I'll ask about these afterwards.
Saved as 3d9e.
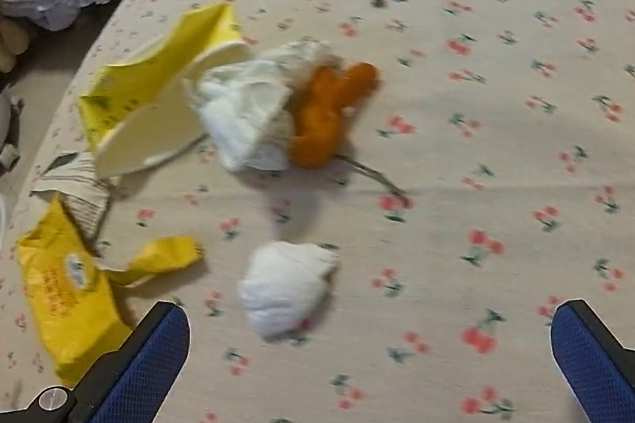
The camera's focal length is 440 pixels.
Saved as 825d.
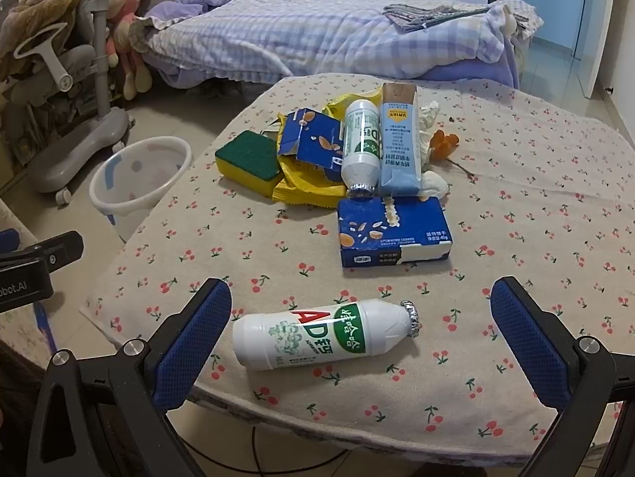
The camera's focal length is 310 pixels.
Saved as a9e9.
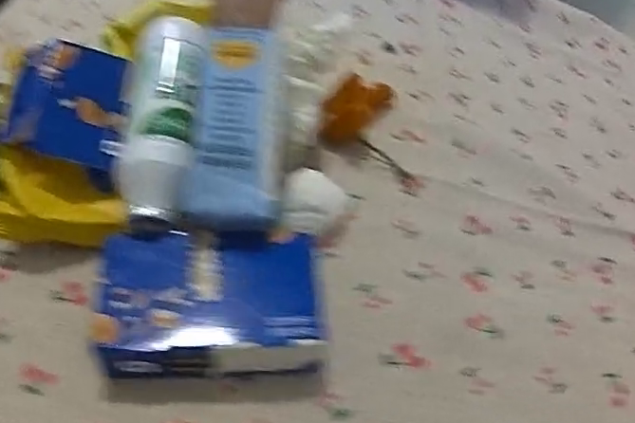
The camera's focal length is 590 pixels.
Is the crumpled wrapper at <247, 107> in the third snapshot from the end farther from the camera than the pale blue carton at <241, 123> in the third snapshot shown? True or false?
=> false
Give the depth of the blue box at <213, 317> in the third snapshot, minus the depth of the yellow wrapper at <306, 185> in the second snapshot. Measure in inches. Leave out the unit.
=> -2.8
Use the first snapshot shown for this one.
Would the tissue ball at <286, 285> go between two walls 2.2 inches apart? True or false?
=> true
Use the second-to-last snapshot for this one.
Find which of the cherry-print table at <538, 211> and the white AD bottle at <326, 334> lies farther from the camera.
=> cherry-print table
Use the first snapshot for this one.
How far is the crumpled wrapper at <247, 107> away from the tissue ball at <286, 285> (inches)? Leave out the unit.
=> 3.0
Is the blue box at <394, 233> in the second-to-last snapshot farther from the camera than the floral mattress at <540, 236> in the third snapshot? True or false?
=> false
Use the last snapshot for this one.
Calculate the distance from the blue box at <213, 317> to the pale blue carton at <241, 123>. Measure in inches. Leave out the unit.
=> 3.3
